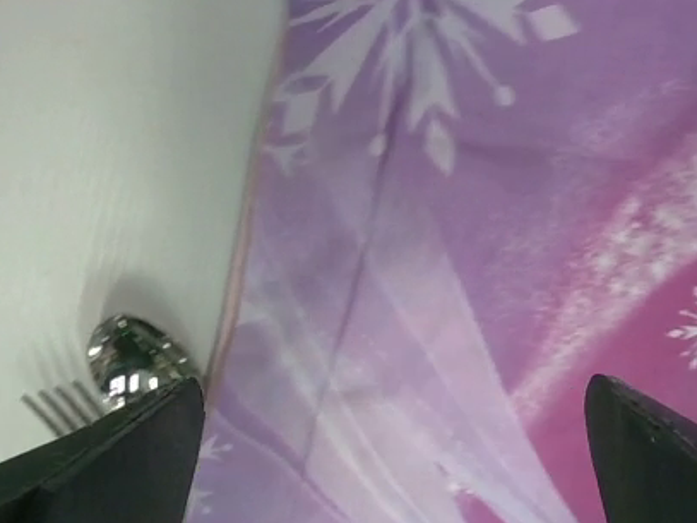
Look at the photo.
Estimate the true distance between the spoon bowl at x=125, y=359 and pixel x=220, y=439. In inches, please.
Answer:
2.1 inches
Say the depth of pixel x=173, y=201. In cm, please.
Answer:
25.5 centimetres
